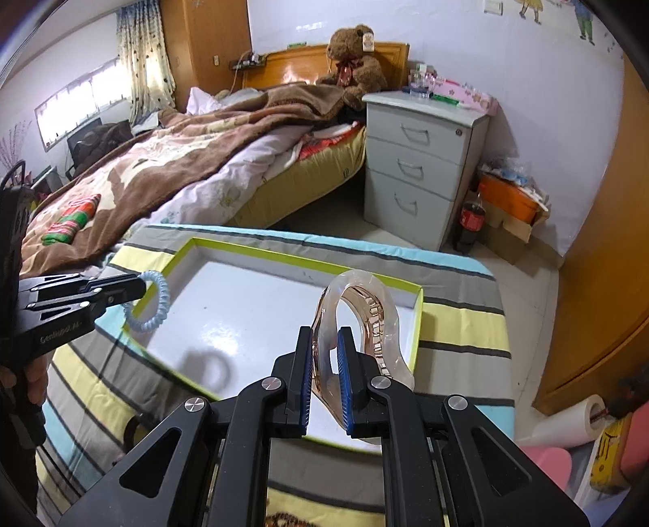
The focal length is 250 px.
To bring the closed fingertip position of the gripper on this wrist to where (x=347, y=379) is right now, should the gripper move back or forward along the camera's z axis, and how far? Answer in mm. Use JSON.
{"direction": "back", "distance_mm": 50}

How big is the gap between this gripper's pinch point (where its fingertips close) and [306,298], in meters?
0.124

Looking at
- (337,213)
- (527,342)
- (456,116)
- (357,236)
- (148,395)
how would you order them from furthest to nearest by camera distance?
(337,213) → (357,236) → (527,342) → (456,116) → (148,395)

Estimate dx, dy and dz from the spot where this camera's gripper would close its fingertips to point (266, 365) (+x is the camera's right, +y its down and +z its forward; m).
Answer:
(-0.050, 0.045, 0.076)

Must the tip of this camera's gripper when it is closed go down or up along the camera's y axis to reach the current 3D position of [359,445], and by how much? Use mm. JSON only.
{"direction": "down", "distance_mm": 95}

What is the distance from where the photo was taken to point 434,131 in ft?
2.092

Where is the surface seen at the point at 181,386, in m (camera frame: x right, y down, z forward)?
(-0.133, 0.108, 0.190)

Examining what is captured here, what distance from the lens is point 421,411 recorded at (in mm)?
60

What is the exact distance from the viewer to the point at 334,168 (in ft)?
2.766

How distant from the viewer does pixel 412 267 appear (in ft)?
0.894

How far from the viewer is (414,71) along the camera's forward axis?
2.621ft

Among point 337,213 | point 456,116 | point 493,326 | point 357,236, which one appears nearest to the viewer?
point 493,326

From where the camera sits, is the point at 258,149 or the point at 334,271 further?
the point at 258,149

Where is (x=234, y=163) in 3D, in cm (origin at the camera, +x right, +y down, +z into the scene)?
(-23.5, -28.9, 59.4)

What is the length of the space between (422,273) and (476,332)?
3.59 inches

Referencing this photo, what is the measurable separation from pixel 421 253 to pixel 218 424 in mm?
281

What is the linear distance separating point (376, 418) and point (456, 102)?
105.0cm

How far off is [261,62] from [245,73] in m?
0.250

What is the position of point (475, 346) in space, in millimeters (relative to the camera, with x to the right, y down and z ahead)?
(148, 72, 202)

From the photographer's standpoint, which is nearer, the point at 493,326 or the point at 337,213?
the point at 493,326

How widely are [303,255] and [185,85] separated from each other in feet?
7.583

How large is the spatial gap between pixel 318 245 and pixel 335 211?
90.5cm

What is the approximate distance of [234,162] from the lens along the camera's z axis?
1.963 ft

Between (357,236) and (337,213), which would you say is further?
(337,213)

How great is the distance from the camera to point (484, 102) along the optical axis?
64.4 centimetres

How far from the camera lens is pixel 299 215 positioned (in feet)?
3.759

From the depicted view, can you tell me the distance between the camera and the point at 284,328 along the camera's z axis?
22.9cm
